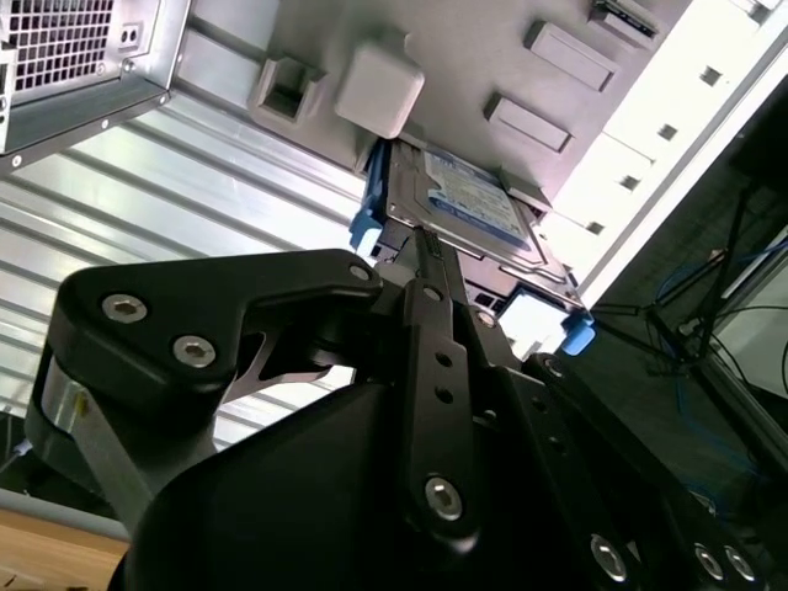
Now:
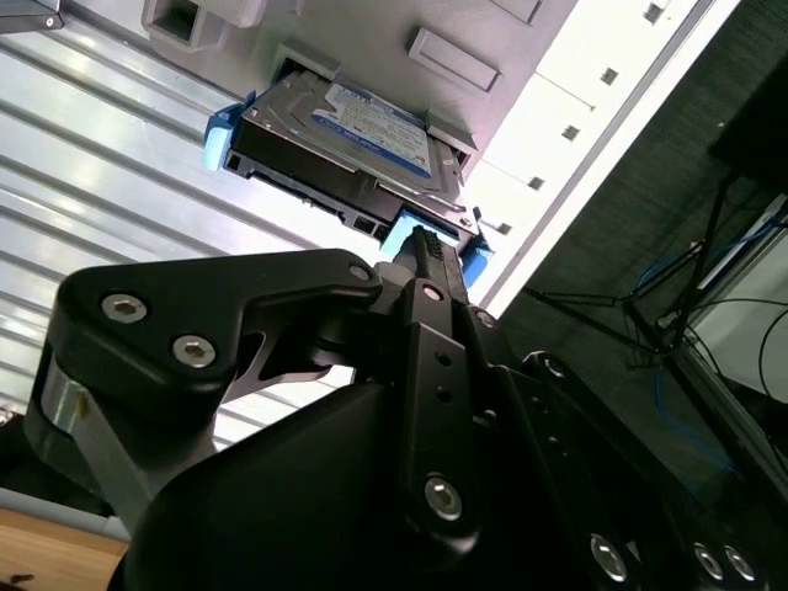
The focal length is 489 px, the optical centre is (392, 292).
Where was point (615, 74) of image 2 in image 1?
[674, 131]
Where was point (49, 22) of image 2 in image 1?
[162, 100]
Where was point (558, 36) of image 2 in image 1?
[623, 99]
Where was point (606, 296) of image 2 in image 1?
[627, 304]
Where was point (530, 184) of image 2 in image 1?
[589, 228]
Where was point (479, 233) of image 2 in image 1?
[581, 303]
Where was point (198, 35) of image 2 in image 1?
[304, 112]
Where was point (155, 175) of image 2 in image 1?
[242, 226]
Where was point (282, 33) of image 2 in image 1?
hidden
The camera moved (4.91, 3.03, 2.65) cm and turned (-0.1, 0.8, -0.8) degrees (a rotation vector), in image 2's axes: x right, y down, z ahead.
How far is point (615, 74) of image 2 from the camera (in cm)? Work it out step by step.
Match in image 1: (674, 131)
Lens distortion: small
With the camera's turn undone = (674, 131) rotated by (0.1, -0.8, 0.8) degrees = (667, 135)
Disparity in y = 135 − 74 = 61 px
Pixels from centre = 135 − 292 = -157 px
Depth = (focal length × move down − pixels from centre × move ahead) ÷ disparity = (489 × 3.03 − (-157) × 2.65) ÷ 61 = (1481.67 − (-416.05)) ÷ 61 = 1897.72 ÷ 61 = 31.1 cm
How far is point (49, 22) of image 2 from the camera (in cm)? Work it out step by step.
Match in image 1: (162, 100)
Lens distortion: small
With the camera's turn undone = (162, 100) rotated by (0.1, -0.8, 0.8) degrees = (156, 94)
Disparity in x = 156 − 49 = 107 px
Pixels from centre = 156 − 392 = -236 px
Depth = (focal length × move right − pixels from centre × move ahead) ÷ disparity = (489 × 4.91 − (-236) × 2.65) ÷ 107 = (2400.99 − (-625.4)) ÷ 107 = 3026.39 ÷ 107 = 28.3 cm
